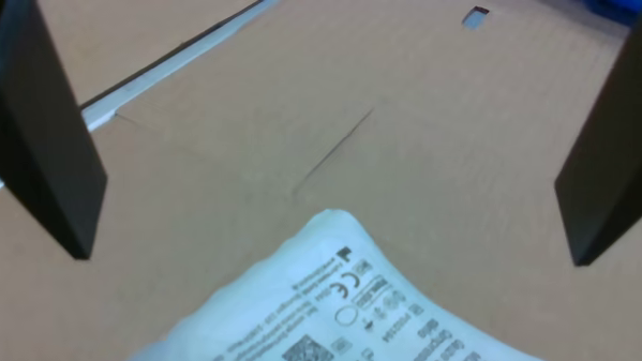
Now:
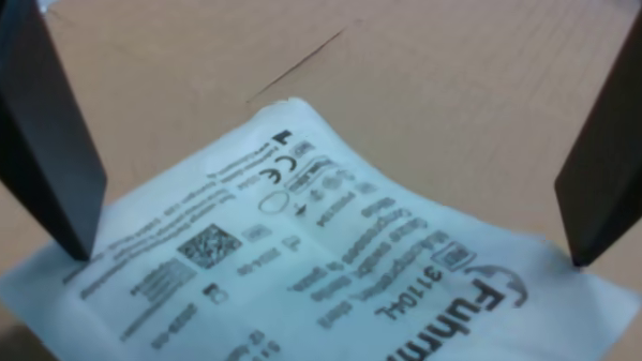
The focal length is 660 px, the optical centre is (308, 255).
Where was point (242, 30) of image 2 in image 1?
[284, 120]
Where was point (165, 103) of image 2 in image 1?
[226, 198]
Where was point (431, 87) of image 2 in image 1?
[449, 162]
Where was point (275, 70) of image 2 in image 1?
[314, 157]
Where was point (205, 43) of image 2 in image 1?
[253, 136]
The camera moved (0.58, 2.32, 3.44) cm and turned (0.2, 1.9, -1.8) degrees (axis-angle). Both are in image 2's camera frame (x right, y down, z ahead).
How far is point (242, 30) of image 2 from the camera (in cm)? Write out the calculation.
Match in image 1: (284, 120)
Lens distortion: small
Without the rotation = (284, 120) rotated by (-0.2, -1.9, 1.8) degrees = (266, 121)
Disparity in y = 121 - 30 = 91 px
Pixels from centre = 121 - 255 = -134 px
Depth = (focal length · move down - pixels from centre · move ahead) / disparity = (660 · 2.32 - (-134) · 3.44) / 91 = (1531.2 - (-460.96)) / 91 = 1992.16 / 91 = 21.9 cm
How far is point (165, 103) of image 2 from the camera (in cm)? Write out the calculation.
Match in image 1: (226, 198)
Lens distortion: small
Without the rotation = (226, 198) rotated by (-0.2, -1.9, 1.8) degrees = (206, 197)
Disparity in y = 197 - 103 = 94 px
Pixels from centre = 197 - 255 = -58 px
Depth = (focal length · move down - pixels from centre · move ahead) / disparity = (660 · 2.32 - (-58) · 3.44) / 94 = (1531.2 - (-199.52)) / 94 = 1730.72 / 94 = 18.4 cm
